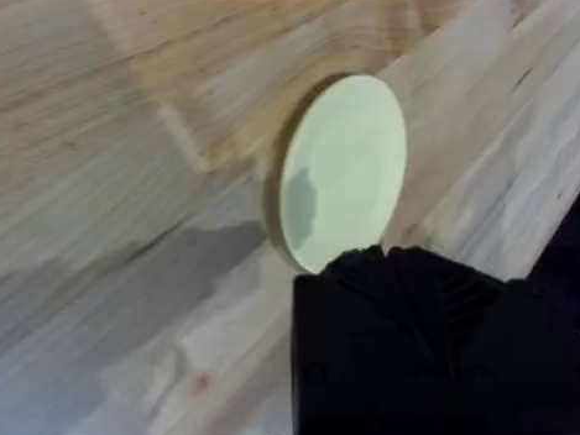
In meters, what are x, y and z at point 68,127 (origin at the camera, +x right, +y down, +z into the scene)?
(-0.072, -0.029, 0.145)

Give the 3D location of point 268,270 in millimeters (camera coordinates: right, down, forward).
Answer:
(-11, 28, 237)

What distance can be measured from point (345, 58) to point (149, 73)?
11.6 centimetres

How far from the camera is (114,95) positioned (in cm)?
15.4

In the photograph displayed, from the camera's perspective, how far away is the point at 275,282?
0.801ft

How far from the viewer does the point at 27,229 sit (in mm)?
144

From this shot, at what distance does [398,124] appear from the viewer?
0.28 meters

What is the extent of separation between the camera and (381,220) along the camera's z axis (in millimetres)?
297

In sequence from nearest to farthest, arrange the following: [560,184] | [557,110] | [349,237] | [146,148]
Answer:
[146,148] → [349,237] → [557,110] → [560,184]

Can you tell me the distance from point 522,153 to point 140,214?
18.08 inches

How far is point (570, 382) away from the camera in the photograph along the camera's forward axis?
0.404 ft

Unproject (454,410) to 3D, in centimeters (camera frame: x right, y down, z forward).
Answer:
(4.1, 4.8, 11.3)

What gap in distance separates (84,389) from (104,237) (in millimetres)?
62

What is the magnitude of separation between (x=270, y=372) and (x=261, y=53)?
0.575 feet

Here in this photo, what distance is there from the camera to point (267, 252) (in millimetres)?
233

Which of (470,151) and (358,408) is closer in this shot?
(358,408)

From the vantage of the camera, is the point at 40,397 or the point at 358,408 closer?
the point at 358,408

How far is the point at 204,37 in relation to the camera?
6.85 inches

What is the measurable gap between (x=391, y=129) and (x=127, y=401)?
0.21m

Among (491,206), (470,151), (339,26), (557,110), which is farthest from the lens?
(557,110)

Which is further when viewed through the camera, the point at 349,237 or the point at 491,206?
the point at 491,206

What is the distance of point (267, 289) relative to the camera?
240 mm

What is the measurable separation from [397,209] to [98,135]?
225 mm
